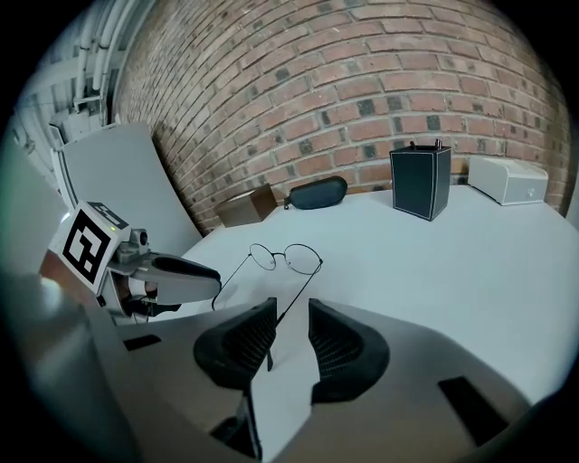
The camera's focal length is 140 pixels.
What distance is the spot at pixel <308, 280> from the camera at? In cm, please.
18.9 centimeters
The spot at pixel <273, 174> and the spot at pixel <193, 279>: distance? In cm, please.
42.1 centimeters
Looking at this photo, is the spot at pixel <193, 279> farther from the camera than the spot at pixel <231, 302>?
No
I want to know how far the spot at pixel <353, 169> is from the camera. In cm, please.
36.1 centimeters
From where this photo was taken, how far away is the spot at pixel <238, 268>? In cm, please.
27.3 centimeters
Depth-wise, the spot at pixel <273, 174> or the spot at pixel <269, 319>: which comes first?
The spot at pixel <269, 319>
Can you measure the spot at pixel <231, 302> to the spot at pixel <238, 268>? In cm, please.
8.5 centimeters
